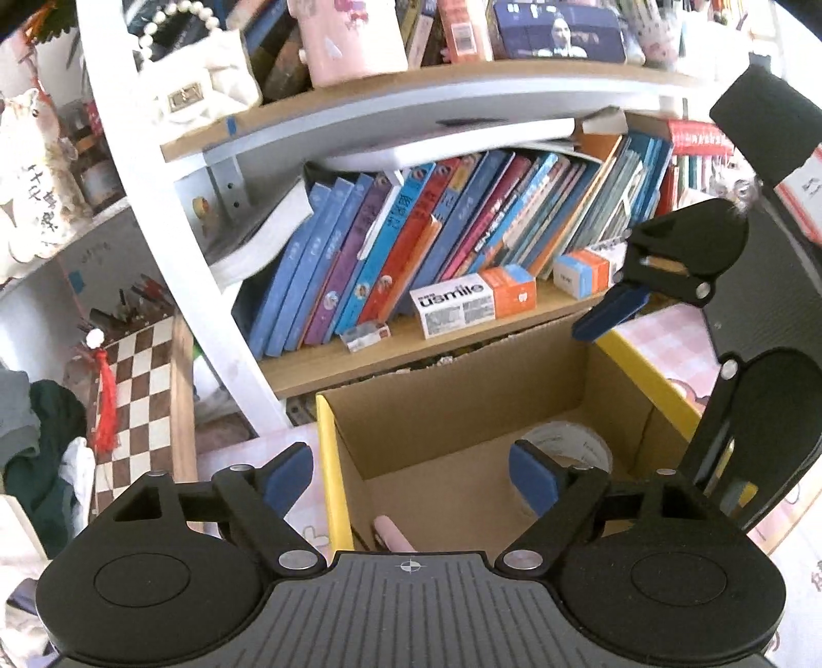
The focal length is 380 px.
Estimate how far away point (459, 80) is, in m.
0.316
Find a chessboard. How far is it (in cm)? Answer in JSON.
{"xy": [149, 363], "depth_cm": 35.6}
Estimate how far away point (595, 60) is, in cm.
28.4
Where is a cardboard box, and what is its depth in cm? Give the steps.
Position in the image: (494, 293)
Opposite edges: (468, 274), (482, 322)
Size in the image = sqrt((482 - 468)^2 + (322 - 274)^2) = 50 px
Real size ≈ 6.1 cm
Depth = focal length * real size / size in the image = 380 * 6.1 / 50 = 46.4 cm
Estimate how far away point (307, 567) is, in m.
0.058
